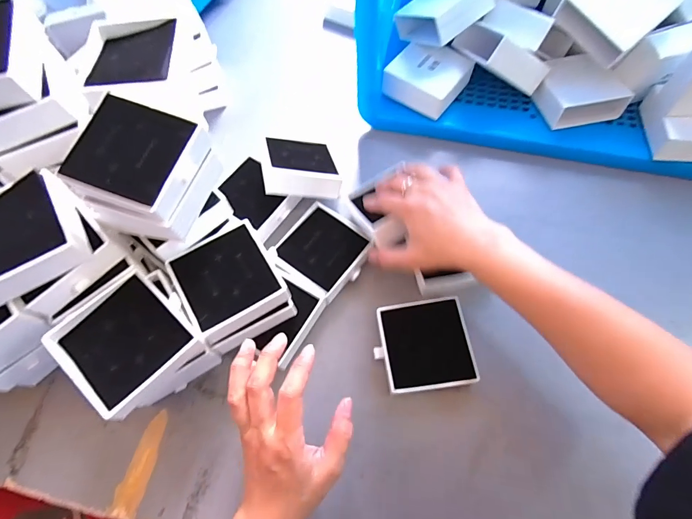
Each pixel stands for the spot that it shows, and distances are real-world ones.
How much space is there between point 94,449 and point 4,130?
0.33 metres

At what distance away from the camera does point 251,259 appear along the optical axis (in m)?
0.37

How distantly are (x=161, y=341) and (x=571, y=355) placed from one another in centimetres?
34.4

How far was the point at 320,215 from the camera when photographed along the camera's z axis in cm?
46.4

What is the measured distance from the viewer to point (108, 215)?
0.35m

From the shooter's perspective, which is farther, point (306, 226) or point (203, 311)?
point (306, 226)

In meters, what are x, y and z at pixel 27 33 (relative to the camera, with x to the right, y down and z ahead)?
(-0.440, -0.312, 0.526)

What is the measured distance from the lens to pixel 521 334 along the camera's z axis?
1.342 feet

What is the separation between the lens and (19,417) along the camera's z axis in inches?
16.30

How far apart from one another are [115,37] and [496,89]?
1.565 feet

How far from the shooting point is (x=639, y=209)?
53.0cm

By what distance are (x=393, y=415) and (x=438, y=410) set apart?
47mm

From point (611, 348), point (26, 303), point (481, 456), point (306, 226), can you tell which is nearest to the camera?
point (611, 348)

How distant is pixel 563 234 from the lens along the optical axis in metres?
0.60

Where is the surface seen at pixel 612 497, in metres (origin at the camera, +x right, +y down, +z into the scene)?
(0.239, 0.213, 0.341)

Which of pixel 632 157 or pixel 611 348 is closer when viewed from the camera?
pixel 611 348

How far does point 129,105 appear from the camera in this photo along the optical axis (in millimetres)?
318

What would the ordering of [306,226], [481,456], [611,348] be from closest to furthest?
[611,348], [481,456], [306,226]

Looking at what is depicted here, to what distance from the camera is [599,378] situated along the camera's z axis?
30.3 cm

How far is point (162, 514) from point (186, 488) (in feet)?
0.10

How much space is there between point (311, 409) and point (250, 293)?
14.9 cm

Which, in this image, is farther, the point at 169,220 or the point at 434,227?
the point at 434,227

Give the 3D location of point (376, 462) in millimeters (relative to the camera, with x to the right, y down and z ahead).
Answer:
(31, 206, 386)
